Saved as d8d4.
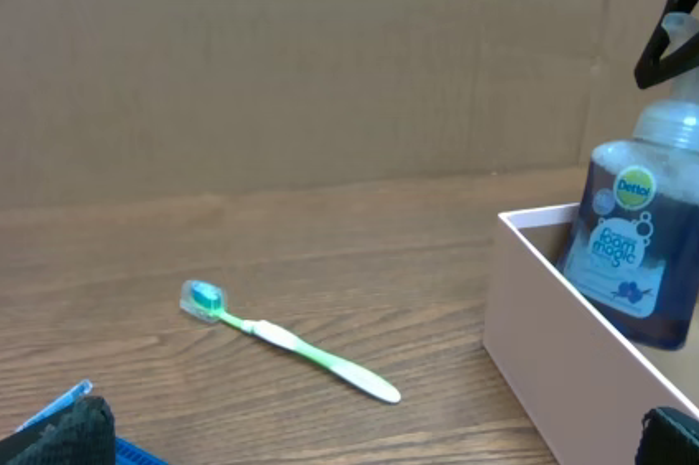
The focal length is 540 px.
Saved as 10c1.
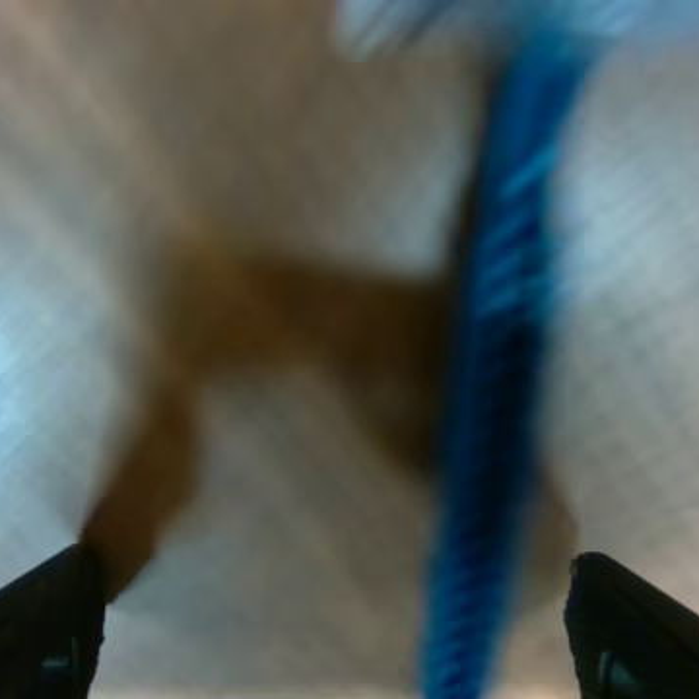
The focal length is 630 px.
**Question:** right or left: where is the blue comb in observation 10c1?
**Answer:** right

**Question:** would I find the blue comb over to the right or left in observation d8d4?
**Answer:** left

